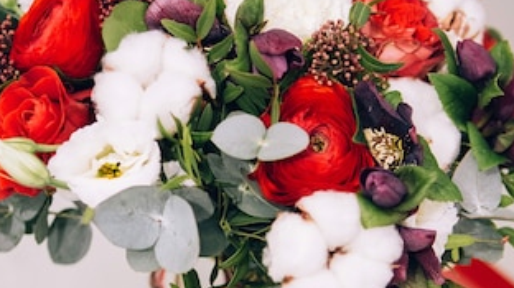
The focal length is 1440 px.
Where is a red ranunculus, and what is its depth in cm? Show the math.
Pixel: (322, 148)
Endpoints: (292, 204), (336, 83)
Span in the image = sqrt((336 - 292)**2 + (204 - 83)**2) = 129 px
Real span ~ 5.7 cm
Distance = focal length * real span / span in the image = 1440 * 5.7 / 129 = 63.6 cm
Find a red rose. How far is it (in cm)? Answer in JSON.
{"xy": [32, 120], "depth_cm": 64.0}
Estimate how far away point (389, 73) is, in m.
0.672
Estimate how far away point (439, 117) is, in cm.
66.7
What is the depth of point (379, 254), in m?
0.630
